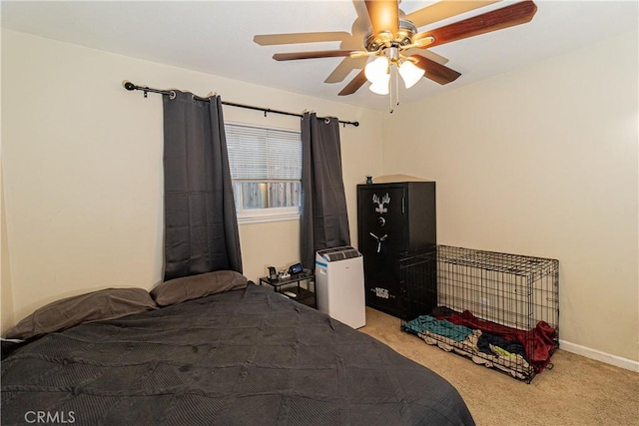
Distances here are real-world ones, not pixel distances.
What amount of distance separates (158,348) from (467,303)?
9.95ft

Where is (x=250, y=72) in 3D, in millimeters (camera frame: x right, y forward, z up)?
(-632, 2732, 1282)

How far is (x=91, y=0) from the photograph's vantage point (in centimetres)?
169

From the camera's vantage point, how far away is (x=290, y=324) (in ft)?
6.10

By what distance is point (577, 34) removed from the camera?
7.20 feet

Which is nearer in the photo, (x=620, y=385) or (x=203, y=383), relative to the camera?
(x=203, y=383)

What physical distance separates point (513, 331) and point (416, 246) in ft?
3.86

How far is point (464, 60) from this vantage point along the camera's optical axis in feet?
8.45

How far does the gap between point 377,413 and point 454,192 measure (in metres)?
2.82

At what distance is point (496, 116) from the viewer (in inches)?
118

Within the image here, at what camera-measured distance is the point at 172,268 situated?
249cm

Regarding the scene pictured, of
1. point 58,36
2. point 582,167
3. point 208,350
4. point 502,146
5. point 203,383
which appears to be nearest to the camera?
point 203,383

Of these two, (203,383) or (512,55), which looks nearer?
(203,383)

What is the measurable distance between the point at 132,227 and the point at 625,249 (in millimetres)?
3878

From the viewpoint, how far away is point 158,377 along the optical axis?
1.34m

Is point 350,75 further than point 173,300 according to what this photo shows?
Yes

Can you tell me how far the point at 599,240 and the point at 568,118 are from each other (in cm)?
105

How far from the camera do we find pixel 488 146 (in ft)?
10.1

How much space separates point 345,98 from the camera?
11.7ft

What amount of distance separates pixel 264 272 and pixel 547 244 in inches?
107

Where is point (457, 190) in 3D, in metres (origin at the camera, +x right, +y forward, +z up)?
(1.55, 3.37, 0.26)

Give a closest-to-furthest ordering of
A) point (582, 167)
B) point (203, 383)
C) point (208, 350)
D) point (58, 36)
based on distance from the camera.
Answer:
point (203, 383)
point (208, 350)
point (58, 36)
point (582, 167)

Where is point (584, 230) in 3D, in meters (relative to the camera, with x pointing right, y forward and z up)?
(2.21, 2.51, -0.15)
